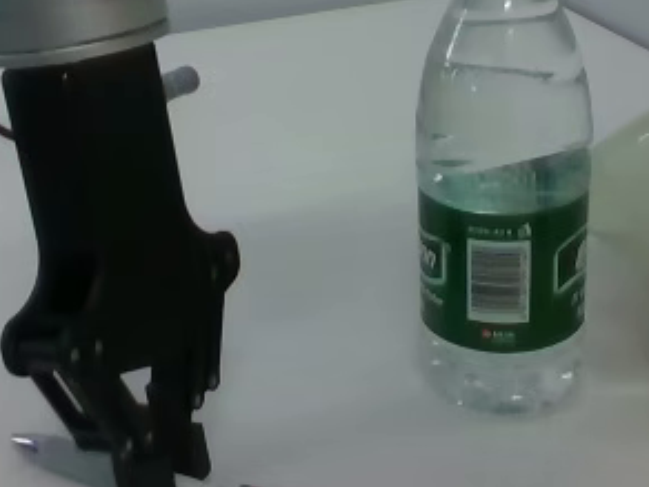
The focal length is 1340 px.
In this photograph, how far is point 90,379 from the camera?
398 millimetres

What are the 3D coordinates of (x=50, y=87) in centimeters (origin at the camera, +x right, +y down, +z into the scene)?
(-7.7, -4.4, 37.7)

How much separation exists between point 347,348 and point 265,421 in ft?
0.194

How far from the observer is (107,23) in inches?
14.71

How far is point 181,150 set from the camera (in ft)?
2.408

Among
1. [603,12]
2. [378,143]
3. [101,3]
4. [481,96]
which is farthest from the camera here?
[603,12]

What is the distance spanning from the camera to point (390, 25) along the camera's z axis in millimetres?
920

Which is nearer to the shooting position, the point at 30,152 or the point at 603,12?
the point at 30,152

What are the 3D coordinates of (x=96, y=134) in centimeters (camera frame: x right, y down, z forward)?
(-6.5, -3.1, 38.1)

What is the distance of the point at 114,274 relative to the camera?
39.5cm

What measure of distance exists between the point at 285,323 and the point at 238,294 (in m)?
0.035

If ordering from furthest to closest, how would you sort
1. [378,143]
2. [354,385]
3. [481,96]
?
[378,143], [354,385], [481,96]

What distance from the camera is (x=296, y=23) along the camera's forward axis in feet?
3.063

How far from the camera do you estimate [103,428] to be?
0.413 meters

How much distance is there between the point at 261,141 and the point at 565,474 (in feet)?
1.094

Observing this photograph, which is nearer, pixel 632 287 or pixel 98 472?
pixel 98 472

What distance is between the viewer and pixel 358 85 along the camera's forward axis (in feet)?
2.667

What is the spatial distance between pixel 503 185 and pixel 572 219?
29 millimetres

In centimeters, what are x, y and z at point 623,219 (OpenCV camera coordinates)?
(12.3, -1.0, 55.5)

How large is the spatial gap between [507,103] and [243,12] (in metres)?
0.542

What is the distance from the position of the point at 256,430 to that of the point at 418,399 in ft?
0.204

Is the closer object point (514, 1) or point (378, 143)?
point (514, 1)

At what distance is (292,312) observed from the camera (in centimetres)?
56.8
